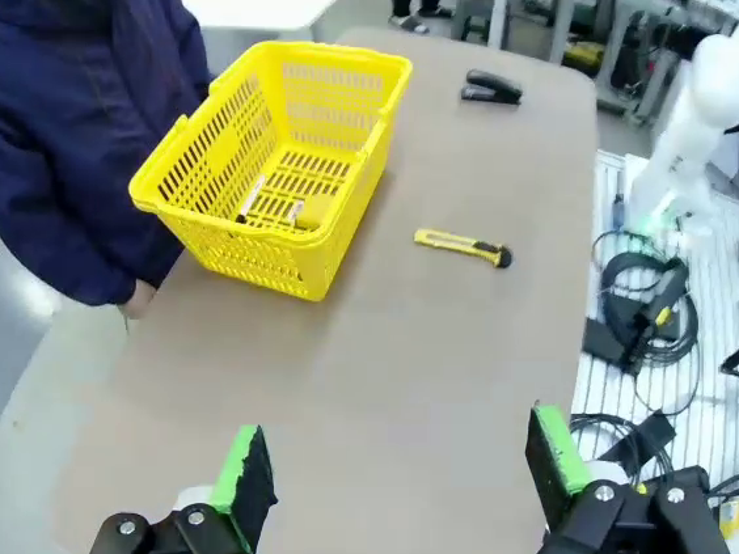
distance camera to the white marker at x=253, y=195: 73.3 cm
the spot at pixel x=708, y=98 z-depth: 59.3 cm
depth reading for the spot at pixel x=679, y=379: 69.9 cm
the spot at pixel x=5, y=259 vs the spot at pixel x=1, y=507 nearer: the spot at pixel x=1, y=507
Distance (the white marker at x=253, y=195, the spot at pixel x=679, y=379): 79.4 cm
